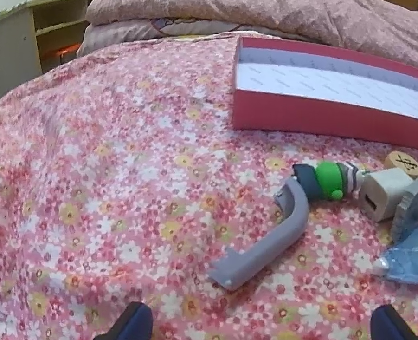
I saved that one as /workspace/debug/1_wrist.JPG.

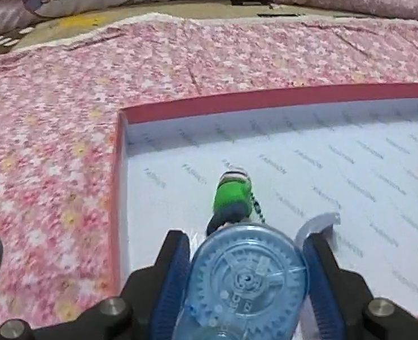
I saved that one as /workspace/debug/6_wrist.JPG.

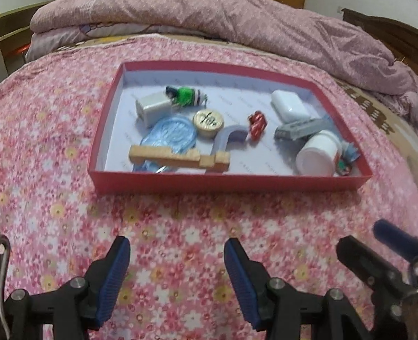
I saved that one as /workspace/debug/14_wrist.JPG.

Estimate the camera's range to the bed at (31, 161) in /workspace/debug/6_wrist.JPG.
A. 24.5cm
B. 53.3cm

A. 24.5cm

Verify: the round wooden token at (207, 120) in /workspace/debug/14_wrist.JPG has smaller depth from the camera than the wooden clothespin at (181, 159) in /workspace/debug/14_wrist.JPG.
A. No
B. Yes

A. No

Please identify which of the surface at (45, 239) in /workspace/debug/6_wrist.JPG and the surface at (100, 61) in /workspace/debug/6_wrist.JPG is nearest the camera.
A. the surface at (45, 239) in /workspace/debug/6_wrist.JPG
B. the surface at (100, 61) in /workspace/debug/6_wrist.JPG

A. the surface at (45, 239) in /workspace/debug/6_wrist.JPG

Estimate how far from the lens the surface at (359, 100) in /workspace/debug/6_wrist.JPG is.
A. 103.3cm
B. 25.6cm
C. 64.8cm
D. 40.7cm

B. 25.6cm

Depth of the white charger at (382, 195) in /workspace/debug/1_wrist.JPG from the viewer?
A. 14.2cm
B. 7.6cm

A. 14.2cm

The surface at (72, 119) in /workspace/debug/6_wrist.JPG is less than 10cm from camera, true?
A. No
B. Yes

A. No

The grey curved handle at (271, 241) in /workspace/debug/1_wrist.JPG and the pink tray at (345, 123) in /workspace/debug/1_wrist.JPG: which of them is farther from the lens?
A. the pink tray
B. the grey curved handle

A. the pink tray

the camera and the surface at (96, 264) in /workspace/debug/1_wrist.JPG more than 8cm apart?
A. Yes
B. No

A. Yes

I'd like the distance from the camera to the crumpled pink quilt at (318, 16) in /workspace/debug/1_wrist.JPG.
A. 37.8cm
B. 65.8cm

B. 65.8cm

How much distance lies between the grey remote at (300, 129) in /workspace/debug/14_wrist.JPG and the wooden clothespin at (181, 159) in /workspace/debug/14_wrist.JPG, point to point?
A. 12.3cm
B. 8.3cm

A. 12.3cm

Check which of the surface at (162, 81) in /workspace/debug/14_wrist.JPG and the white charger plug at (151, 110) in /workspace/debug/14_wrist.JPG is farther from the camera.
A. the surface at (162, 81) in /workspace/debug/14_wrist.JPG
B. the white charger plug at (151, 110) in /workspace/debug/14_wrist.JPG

A. the surface at (162, 81) in /workspace/debug/14_wrist.JPG

